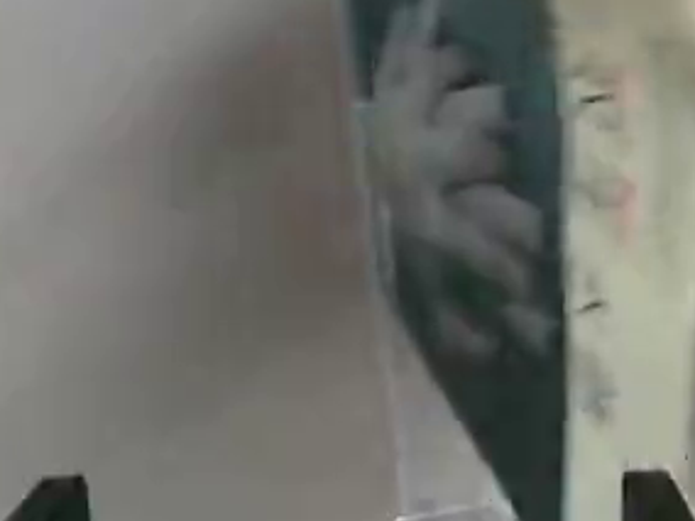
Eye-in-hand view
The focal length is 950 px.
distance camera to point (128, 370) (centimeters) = 39.6
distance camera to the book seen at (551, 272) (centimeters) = 21.3
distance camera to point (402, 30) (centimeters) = 28.3
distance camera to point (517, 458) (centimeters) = 26.3
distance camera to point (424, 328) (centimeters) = 33.5
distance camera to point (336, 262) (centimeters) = 38.0
